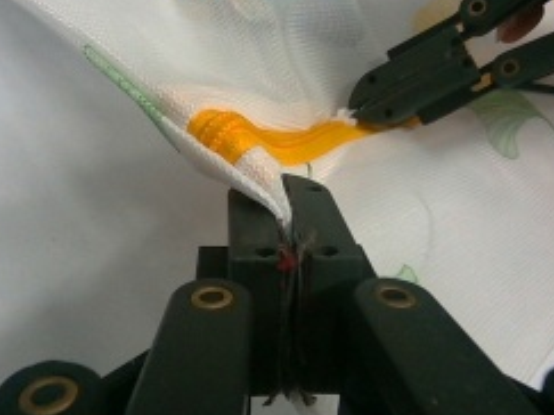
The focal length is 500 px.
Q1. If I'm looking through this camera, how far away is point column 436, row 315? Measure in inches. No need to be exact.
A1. Looks like 3 in.

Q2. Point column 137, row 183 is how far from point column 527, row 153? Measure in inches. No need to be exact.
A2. Best guess: 7 in.

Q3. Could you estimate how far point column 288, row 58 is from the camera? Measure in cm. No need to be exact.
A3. Somewhere near 18 cm.

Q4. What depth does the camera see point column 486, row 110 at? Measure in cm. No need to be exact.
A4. Around 22 cm.

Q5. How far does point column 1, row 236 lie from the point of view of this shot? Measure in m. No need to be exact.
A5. Estimated at 0.11 m.

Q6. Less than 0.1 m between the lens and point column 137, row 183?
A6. no

